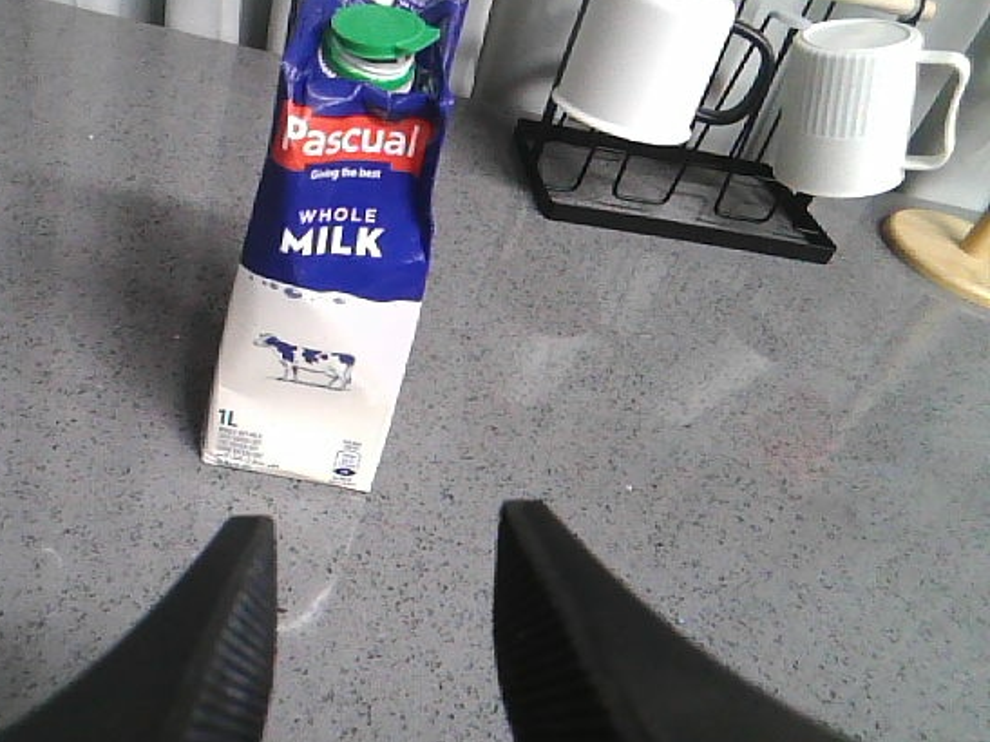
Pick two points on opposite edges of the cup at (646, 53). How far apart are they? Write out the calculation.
Real size ≈ 12.7 cm
Edges: (580, 27), (761, 99)
Size in pixels = √((761 - 580)² + (99 - 27)²) = 195 px
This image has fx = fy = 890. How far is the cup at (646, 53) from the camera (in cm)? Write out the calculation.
Distance from the camera = focal length · real size / size in pixels = 890 · 12.7 / 195 = 58.0 cm
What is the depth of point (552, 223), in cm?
62.3
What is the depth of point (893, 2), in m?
0.609
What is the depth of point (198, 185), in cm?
54.9
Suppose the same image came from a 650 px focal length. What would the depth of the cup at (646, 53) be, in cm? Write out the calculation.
Distance from the camera = focal length · real size / size in pixels = 650 · 12.7 / 195 = 42.3 cm
